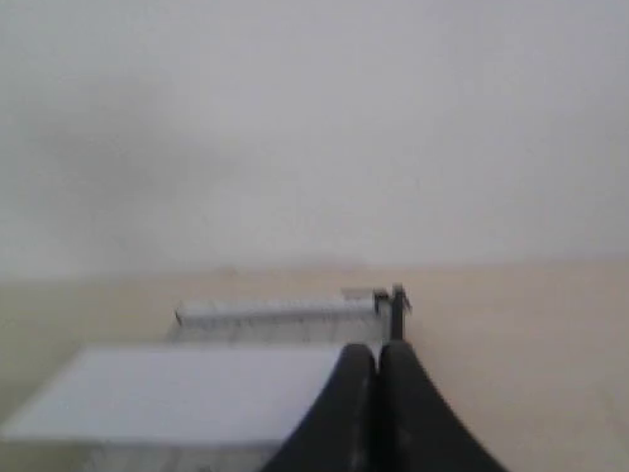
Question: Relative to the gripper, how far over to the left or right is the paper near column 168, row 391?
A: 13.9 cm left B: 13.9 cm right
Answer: A

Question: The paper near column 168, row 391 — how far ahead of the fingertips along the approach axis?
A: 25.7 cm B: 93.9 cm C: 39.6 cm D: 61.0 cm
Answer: A

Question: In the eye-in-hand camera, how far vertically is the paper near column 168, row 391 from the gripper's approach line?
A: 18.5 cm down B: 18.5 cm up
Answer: A

